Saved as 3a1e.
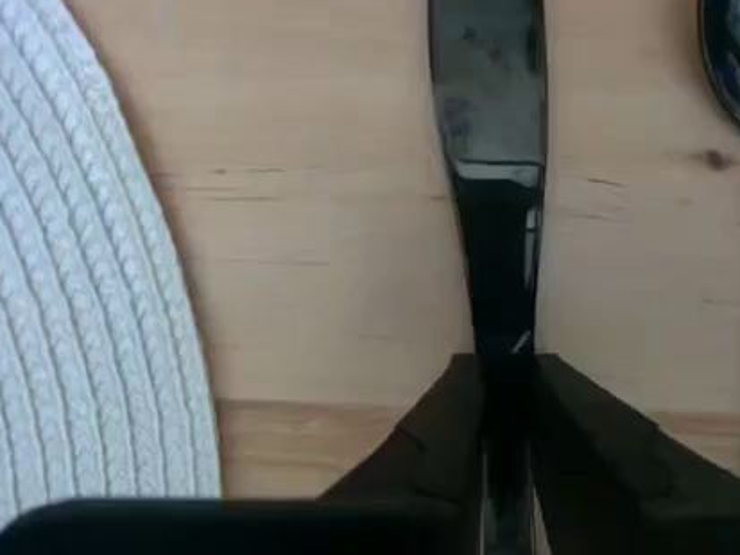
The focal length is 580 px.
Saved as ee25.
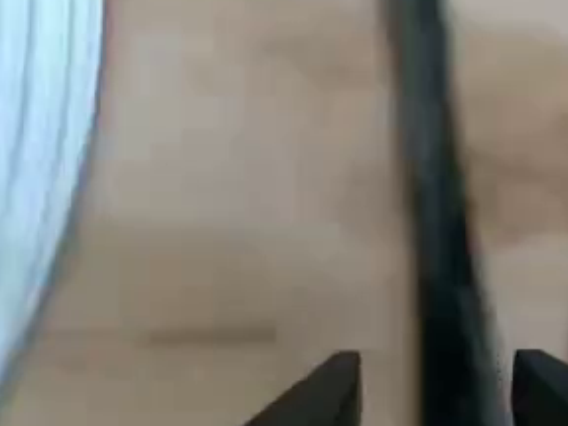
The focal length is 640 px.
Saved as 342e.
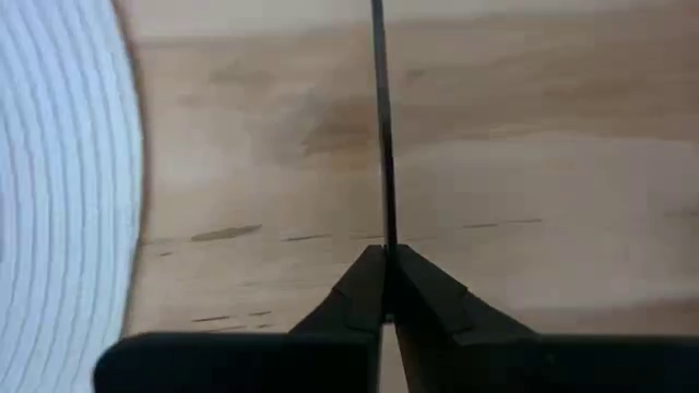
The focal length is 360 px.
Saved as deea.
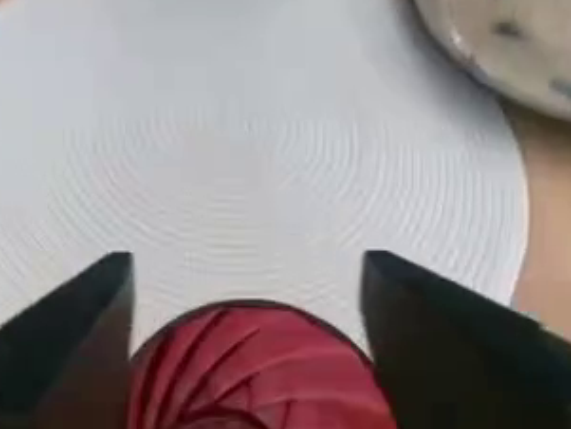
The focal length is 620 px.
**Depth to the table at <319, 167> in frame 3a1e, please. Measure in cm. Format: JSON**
{"result_cm": 10.9}

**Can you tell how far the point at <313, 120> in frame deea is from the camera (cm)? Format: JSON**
{"result_cm": 39.5}

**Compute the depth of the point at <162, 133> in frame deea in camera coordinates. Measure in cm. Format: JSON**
{"result_cm": 36.6}

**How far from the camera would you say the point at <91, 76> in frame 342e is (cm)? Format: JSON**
{"result_cm": 10.7}

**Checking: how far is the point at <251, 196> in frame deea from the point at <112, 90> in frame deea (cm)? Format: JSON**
{"result_cm": 11.4}

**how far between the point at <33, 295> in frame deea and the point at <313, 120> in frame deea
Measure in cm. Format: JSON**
{"result_cm": 20.0}

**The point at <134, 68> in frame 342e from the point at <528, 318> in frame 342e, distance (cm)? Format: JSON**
{"result_cm": 15.6}

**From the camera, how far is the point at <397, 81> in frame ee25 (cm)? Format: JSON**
{"result_cm": 12.4}

